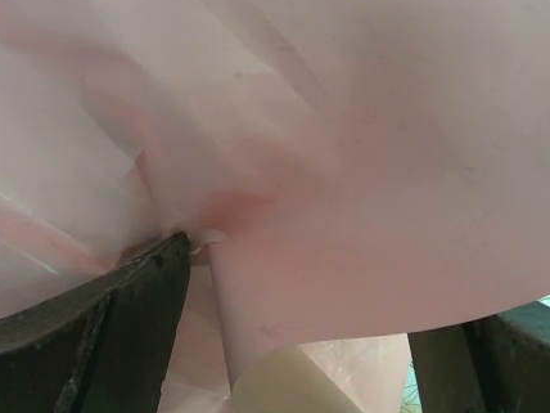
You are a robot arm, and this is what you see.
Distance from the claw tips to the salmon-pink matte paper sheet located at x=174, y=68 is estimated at 59 mm.
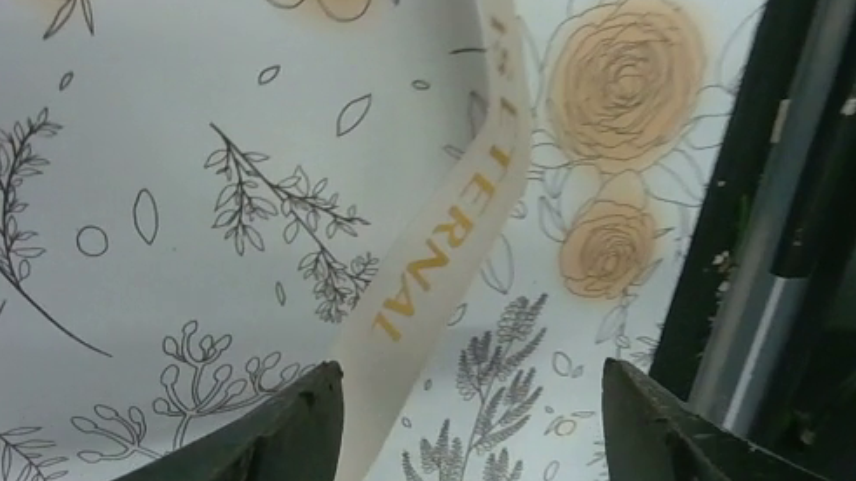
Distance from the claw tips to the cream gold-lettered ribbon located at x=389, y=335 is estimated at 24 mm.
